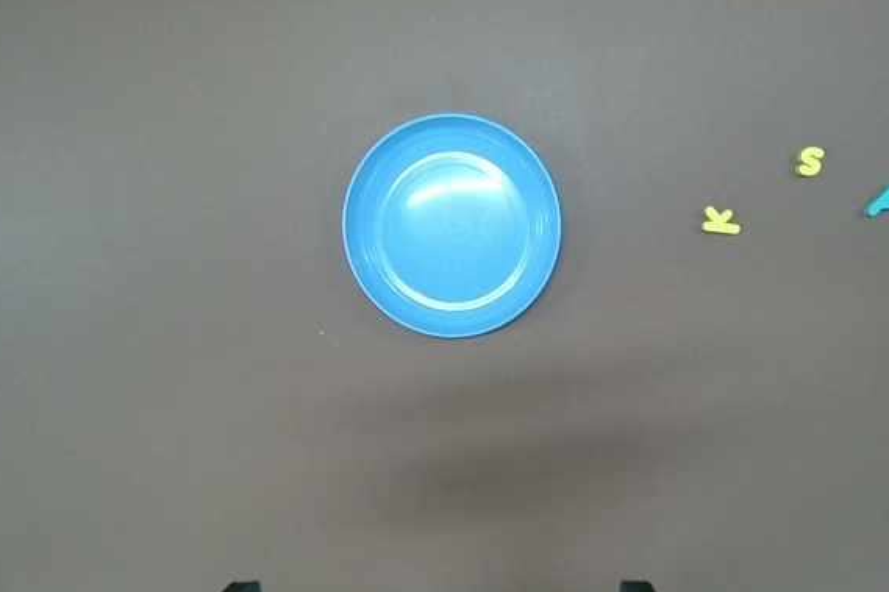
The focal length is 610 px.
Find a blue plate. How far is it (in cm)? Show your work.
Pixel: (450, 202)
Edge pixels: (452, 114), (452, 336)
Apparent span = 336 - 114 = 222 px
Actual span ≈ 19.8 cm
Depth = focal length × actual span / apparent span = 610 × 19.8 / 222 = 54.4 cm
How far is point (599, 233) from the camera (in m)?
0.563
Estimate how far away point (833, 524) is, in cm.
61.3
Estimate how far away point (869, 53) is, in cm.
52.1
